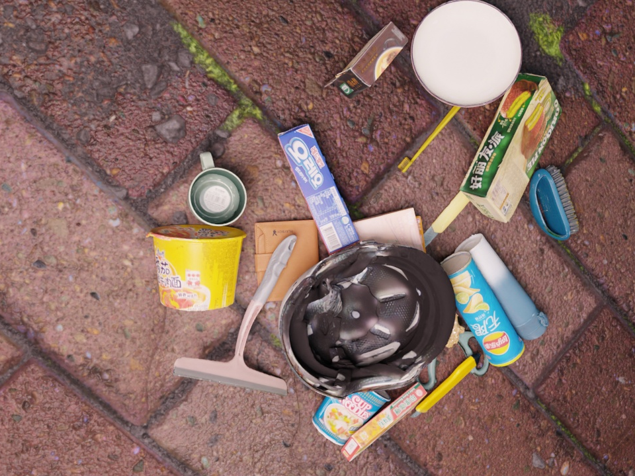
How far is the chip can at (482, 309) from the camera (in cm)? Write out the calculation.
Edge pixels: (448, 256), (512, 363)
Real span across the line of sight ≈ 21.9 cm
Span in pixels = sqrt((512 - 448)^2 + (363 - 256)^2) = 125 px
Focal length ≈ 610 px
Depth = focal length * real span / span in pixels = 610 * 21.9 / 125 = 106.9 cm
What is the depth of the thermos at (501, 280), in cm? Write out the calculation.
Edge pixels: (465, 239), (541, 336)
Real span across the line of sight ≈ 22.4 cm
Span in pixels = sqrt((541 - 465)^2 + (336 - 239)^2) = 123 px
Depth = focal length * real span / span in pixels = 610 * 22.4 / 123 = 111.1 cm
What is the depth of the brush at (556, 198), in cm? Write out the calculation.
Edge pixels: (540, 168), (564, 240)
Real span across the line of sight ≈ 14.2 cm
Span in pixels = sqrt((564 - 540)^2 + (240 - 168)^2) = 76 px
Depth = focal length * real span / span in pixels = 610 * 14.2 / 76 = 114.0 cm
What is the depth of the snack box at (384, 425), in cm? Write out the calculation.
Edge pixels: (343, 454), (424, 387)
Real span across the line of sight ≈ 17.6 cm
Span in pixels = sqrt((424 - 343)^2 + (454 - 387)^2) = 105 px
Depth = focal length * real span / span in pixels = 610 * 17.6 / 105 = 102.2 cm
